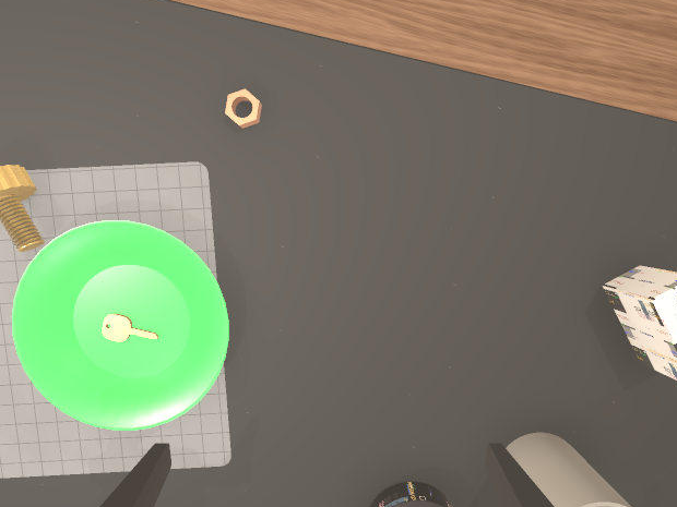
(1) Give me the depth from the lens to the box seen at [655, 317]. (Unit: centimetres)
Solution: Looks like 33.2 centimetres.
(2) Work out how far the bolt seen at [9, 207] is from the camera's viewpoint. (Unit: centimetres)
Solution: About 34.6 centimetres.
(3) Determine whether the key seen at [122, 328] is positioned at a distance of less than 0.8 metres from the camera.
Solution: Yep.
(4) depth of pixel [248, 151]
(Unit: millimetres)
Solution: Roughly 373 millimetres.
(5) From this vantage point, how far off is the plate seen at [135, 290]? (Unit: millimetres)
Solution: About 380 millimetres from the camera.
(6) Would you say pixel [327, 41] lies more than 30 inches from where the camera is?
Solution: Nope.
